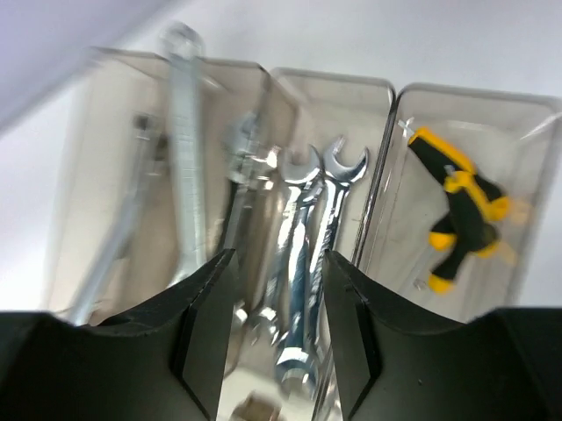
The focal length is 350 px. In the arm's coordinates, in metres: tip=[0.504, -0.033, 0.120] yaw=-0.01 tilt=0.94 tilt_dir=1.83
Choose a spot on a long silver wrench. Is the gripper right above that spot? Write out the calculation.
Long silver wrench: at (182, 41)
Going straight down, the gripper lands at: (334, 243)
Error right in the image ≈ -0.085 m
Error up in the image ≈ 0.135 m
Image right, in the arm's axes = (cos(yaw), sin(yaw)) = (cos(-0.01), sin(-0.01)) = (1.000, -0.010)
Image up, in the arm's axes = (-sin(yaw), cos(yaw)) = (0.010, 1.000)
Move = error right * image right + error up * image up = -0.085 * (1.000, -0.010) + 0.135 * (0.010, 1.000) = (-0.084, 0.136) m
Target = tip + move = (0.504, -0.033) + (-0.084, 0.136) = (0.420, 0.103) m
Distance to move = sqrt((-0.084)^2 + 0.136^2) = 0.160 m
Lined up (within 0.02 m)? 0.160 >= 0.02, so no
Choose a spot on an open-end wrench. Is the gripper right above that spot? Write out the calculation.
Open-end wrench: at (299, 177)
Going straight down, the gripper lands at: (334, 243)
Error right in the image ≈ -0.025 m
Error up in the image ≈ 0.050 m
Image right, in the arm's axes = (cos(yaw), sin(yaw)) = (cos(-0.01), sin(-0.01)) = (1.000, -0.010)
Image up, in the arm's axes = (-sin(yaw), cos(yaw)) = (0.010, 1.000)
Move = error right * image right + error up * image up = -0.025 * (1.000, -0.010) + 0.050 * (0.010, 1.000) = (-0.025, 0.050) m
Target = tip + move = (0.504, -0.033) + (-0.025, 0.050) = (0.479, 0.017) m
Distance to move = sqrt((-0.025)^2 + 0.050^2) = 0.056 m
Lined up (within 0.02 m)? 0.056 >= 0.02, so no
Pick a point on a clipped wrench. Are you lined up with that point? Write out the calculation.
Clipped wrench: at (295, 364)
Going straight down, the gripper lands at: (334, 243)
Error right in the image ≈ -0.028 m
Error up in the image ≈ -0.090 m
Image right, in the arm's axes = (cos(yaw), sin(yaw)) = (cos(-0.01), sin(-0.01)) = (1.000, -0.010)
Image up, in the arm's axes = (-sin(yaw), cos(yaw)) = (0.010, 1.000)
Move = error right * image right + error up * image up = -0.028 * (1.000, -0.010) + (-0.090) * (0.010, 1.000) = (-0.029, -0.090) m
Target = tip + move = (0.504, -0.033) + (-0.029, -0.090) = (0.475, -0.123) m
Distance to move = sqrt((-0.029)^2 + (-0.090)^2) = 0.095 m
Lined up (within 0.02 m)? 0.095 >= 0.02, so no
